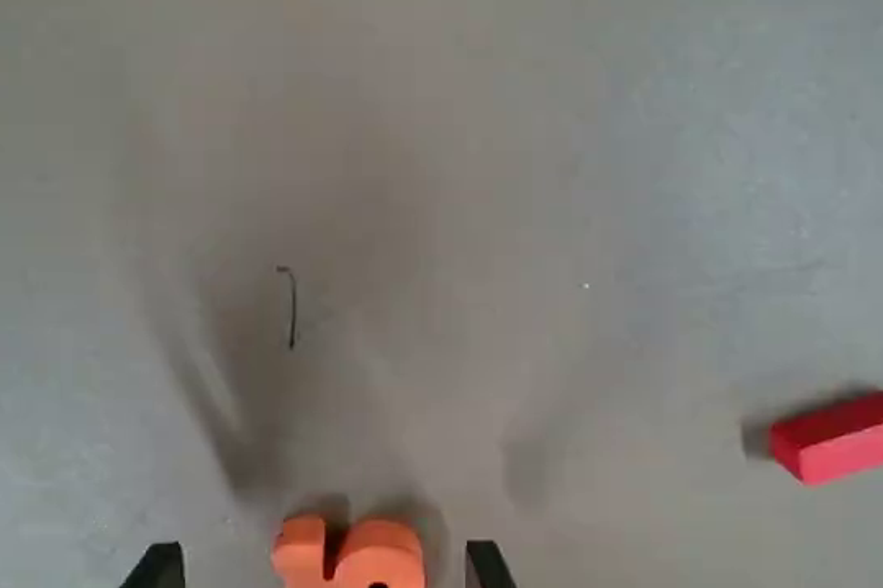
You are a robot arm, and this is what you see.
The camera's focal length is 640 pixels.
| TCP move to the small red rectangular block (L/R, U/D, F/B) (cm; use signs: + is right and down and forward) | 12.1, -2.9, 0.1 |
